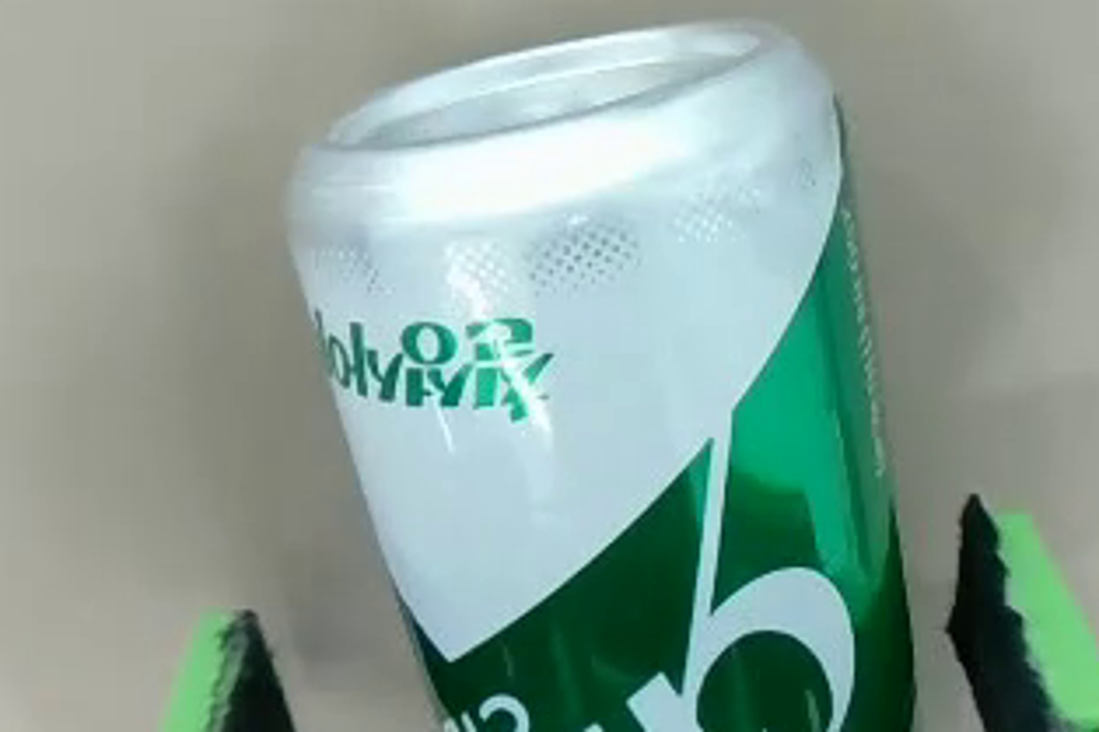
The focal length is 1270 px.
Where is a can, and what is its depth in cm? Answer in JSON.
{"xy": [624, 600], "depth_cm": 10.1}
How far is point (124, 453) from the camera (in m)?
0.150
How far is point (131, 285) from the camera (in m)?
0.145
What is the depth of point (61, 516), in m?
0.151
